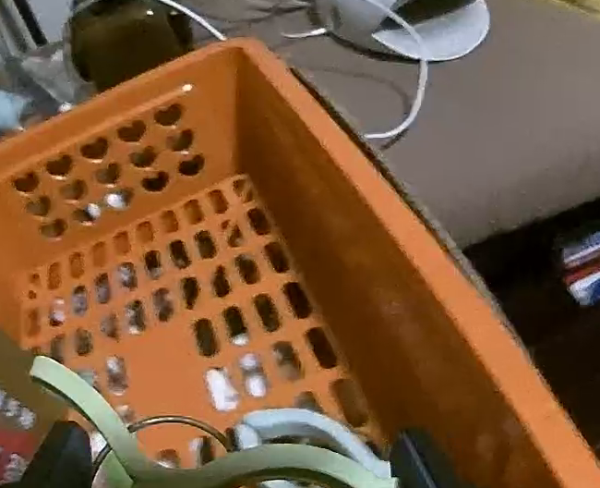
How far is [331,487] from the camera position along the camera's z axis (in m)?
0.11

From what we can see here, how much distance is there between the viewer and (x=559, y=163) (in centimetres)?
51.7

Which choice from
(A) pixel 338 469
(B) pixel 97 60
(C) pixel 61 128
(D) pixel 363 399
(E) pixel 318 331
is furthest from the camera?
(B) pixel 97 60

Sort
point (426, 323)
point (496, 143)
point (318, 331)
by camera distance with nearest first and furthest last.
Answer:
point (426, 323)
point (318, 331)
point (496, 143)

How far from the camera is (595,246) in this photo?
85.6 centimetres

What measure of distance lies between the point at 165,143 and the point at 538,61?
17.12 inches

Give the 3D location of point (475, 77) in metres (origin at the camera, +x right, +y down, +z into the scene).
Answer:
(0.185, -0.174, 0.557)

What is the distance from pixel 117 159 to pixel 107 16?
14.6cm

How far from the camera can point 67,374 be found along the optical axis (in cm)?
11.5

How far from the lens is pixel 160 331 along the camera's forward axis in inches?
11.38

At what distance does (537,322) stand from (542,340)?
0.107 ft

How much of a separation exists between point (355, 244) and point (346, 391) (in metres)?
0.07

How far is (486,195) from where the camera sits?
1.639 feet

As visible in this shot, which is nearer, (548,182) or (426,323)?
(426,323)

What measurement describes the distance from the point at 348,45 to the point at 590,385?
1.805ft

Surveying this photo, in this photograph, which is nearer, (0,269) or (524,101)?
(0,269)

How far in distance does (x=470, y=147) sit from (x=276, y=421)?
14.49 inches

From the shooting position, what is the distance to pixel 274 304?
290mm

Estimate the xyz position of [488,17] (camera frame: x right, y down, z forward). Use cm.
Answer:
(22.2, -26.2, 59.7)

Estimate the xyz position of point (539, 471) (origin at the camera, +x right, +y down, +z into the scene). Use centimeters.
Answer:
(6.5, 5.9, 13.3)

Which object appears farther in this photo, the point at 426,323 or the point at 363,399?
the point at 363,399

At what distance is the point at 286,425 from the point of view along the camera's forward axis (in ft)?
0.70

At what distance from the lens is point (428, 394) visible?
0.19 meters
